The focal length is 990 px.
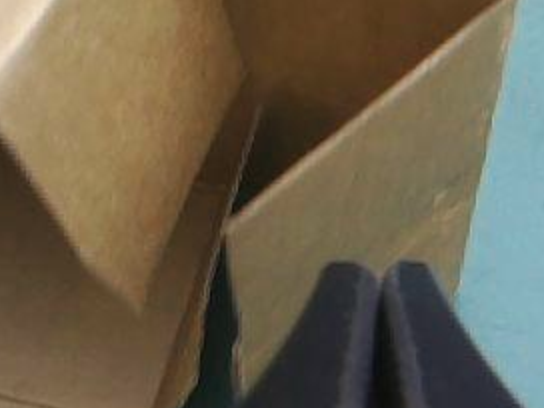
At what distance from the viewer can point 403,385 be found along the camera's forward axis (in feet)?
0.30

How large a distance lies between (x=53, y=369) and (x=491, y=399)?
324mm

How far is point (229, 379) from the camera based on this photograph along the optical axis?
0.39 metres

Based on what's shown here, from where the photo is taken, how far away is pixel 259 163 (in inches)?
15.75

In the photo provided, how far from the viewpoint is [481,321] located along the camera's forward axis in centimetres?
38.4

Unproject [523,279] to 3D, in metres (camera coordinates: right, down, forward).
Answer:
(0.099, 0.030, 0.388)

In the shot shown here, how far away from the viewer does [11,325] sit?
0.40 metres

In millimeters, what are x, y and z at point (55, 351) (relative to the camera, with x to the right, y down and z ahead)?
(-81, 54, 396)

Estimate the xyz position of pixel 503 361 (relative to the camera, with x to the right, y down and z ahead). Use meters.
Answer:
(0.087, 0.059, 0.378)

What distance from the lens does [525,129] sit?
41.2cm

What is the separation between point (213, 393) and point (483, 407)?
305mm

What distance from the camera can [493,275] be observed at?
0.39 metres

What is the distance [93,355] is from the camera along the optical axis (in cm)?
39.4

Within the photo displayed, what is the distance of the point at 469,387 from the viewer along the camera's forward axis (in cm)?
9.1
